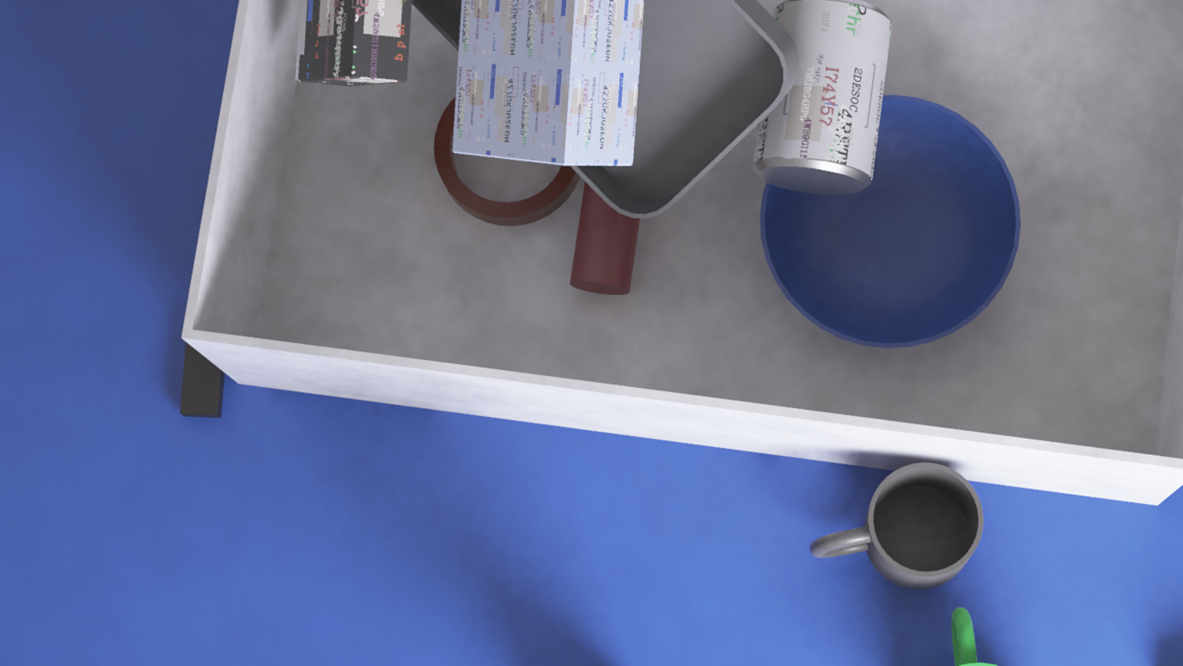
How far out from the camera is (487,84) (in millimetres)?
1576

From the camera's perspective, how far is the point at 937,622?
1.690 metres

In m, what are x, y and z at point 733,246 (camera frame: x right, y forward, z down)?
(0.093, 1.740, -0.057)

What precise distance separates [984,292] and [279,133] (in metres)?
0.470

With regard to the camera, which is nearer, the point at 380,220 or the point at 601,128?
the point at 601,128

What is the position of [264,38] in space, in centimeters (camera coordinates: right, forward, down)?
(-20.6, 167.1, -18.5)

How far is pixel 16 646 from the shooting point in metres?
1.728

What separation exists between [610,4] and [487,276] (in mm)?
260

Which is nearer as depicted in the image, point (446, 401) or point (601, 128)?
point (601, 128)

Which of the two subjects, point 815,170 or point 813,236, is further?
point 813,236

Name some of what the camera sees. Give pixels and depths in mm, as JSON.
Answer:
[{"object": "block", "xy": [201, 386], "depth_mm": 1738}, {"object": "mug", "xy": [914, 527], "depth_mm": 1697}]

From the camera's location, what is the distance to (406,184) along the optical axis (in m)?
1.763

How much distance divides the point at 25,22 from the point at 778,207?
0.529 m

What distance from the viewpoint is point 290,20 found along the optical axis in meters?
1.738

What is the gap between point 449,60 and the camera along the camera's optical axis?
5.826 feet

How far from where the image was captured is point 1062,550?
1692 millimetres

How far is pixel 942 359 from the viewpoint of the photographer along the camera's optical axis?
5.632ft

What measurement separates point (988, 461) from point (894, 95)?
24.8 centimetres
